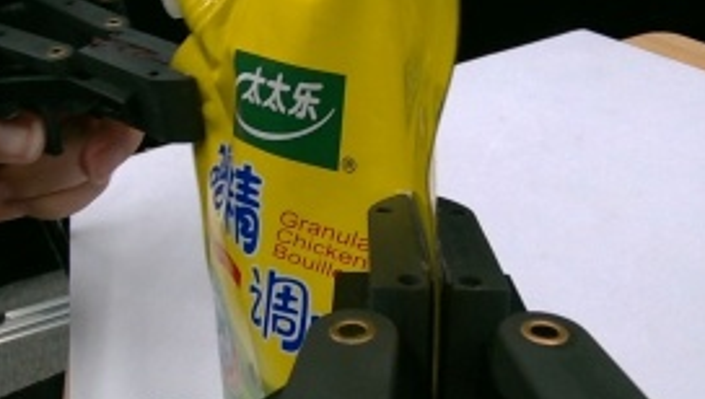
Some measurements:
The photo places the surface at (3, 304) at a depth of 135 cm.
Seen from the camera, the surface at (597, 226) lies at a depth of 31 cm.
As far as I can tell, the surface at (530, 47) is 54 cm from the camera.
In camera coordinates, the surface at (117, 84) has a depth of 18 cm.
